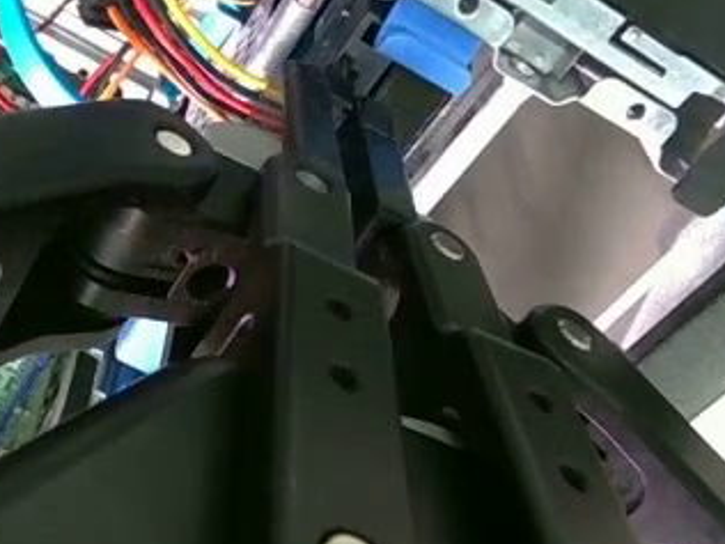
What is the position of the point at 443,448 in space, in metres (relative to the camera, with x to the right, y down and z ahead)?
(0.008, 0.018, 0.098)

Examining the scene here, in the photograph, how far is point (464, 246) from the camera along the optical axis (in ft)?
0.455

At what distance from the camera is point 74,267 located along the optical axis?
0.108 meters

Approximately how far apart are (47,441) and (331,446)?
2.3 centimetres

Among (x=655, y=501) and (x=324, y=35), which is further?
(x=324, y=35)

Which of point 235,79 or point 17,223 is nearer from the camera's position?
point 17,223

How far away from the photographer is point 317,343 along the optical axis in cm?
8.8

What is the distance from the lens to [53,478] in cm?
6.9

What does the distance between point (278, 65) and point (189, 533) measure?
0.368 ft

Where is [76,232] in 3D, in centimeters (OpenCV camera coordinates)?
(-3.4, -0.5, 10.5)

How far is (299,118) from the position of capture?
14.2 cm

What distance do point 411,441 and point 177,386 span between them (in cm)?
2.6

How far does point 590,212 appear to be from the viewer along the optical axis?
23.7cm

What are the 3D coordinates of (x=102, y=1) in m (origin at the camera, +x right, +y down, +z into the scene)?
(-0.047, -0.048, 0.155)

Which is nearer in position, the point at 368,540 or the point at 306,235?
the point at 368,540

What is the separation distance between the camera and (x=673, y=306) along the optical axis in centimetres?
17.3

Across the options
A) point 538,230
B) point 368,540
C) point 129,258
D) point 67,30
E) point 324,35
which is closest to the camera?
point 368,540

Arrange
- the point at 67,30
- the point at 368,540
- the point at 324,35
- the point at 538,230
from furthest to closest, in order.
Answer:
the point at 67,30 > the point at 538,230 > the point at 324,35 > the point at 368,540

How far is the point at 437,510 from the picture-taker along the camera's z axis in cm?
8.9

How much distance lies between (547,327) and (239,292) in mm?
43

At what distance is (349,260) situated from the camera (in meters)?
0.114

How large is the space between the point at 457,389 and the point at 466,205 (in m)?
0.207

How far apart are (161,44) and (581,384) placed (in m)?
0.093
